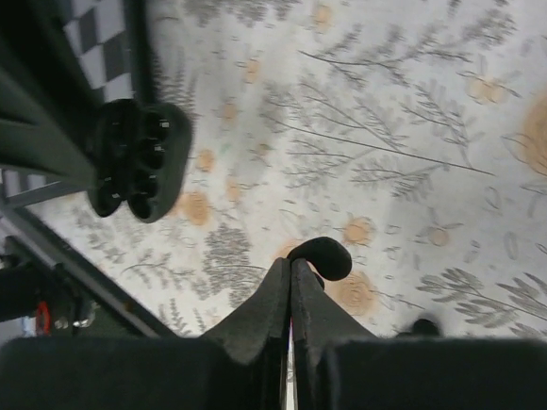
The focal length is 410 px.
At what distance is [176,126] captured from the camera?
197 mm

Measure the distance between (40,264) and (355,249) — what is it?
433 mm

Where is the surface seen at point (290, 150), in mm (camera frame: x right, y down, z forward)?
(12, -36, 270)

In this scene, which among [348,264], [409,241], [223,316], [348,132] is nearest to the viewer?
[348,264]

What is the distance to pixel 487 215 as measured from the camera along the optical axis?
0.196 m

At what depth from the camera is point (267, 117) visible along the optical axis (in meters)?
0.280

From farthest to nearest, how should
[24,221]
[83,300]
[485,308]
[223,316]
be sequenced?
1. [24,221]
2. [83,300]
3. [223,316]
4. [485,308]

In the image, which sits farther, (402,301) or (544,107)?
(402,301)

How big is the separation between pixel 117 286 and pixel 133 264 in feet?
0.136

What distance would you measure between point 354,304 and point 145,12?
0.973 ft

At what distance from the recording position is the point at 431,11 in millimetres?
208

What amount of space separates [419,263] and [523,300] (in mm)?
53

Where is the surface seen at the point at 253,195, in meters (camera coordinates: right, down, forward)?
(-0.014, -0.007, 0.293)

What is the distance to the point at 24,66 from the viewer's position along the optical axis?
0.668ft

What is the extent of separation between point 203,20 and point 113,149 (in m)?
0.163

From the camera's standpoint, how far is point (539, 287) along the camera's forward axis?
0.602 ft

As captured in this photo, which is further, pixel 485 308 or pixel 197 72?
pixel 197 72

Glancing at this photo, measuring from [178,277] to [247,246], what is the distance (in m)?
0.087

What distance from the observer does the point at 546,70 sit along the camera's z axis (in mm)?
178

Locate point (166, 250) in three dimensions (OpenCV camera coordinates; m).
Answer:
(-0.093, 0.040, 0.360)

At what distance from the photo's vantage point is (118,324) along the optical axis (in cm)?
41.1

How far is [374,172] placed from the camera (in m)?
0.233

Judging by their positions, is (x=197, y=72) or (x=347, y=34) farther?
(x=197, y=72)
